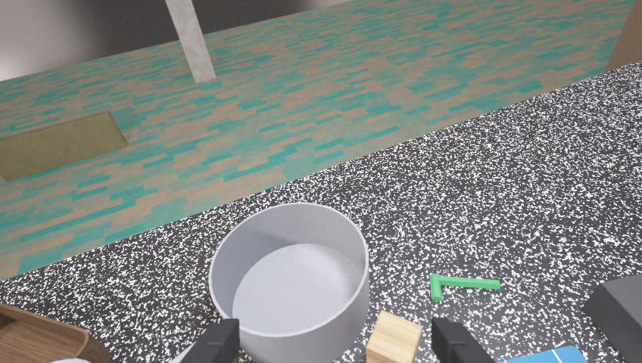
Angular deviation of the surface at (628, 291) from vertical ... 90°
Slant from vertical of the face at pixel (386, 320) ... 90°
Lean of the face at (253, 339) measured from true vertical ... 0°
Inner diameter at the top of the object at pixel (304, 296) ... 10 cm
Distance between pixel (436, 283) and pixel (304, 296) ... 9 cm
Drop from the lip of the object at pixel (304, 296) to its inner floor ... 5 cm
